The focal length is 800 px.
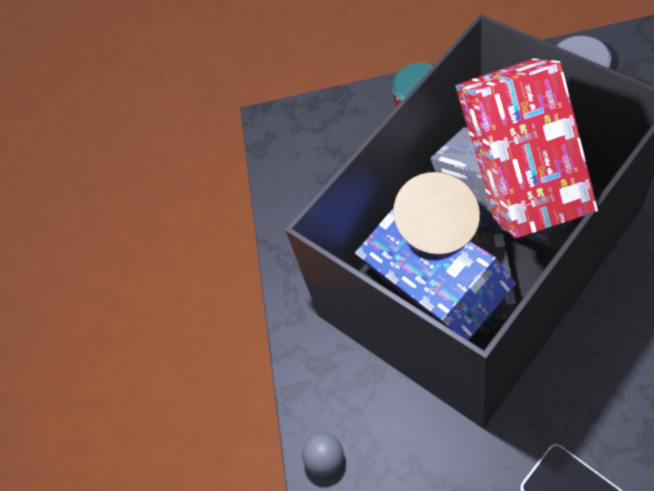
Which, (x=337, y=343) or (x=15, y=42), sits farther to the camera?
(x=15, y=42)

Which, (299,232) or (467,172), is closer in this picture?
(299,232)

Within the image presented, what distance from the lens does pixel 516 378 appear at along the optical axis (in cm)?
95.7

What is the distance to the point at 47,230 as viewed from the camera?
2227 millimetres

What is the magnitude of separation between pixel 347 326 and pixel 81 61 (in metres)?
1.876

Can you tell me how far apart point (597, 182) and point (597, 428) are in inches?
13.48

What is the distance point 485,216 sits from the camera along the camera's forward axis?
1.035m

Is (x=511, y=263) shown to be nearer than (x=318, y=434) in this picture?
No

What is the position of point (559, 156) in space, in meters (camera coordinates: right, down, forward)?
(0.237, -0.090, 0.813)

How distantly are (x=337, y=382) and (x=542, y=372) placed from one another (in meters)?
0.254

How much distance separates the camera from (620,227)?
1.010 m

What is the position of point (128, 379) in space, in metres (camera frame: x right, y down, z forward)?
(-0.484, 0.327, 1.951)

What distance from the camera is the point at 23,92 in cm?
252.2

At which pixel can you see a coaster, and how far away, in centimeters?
[436, 213], 93.2 centimeters

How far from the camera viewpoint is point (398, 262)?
3.179 ft

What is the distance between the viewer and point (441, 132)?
1.073 meters

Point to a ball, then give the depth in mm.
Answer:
(322, 454), 919 mm

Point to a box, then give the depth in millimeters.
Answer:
[439, 277], 921 millimeters

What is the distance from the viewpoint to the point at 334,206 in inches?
36.78

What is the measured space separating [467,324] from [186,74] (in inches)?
69.12
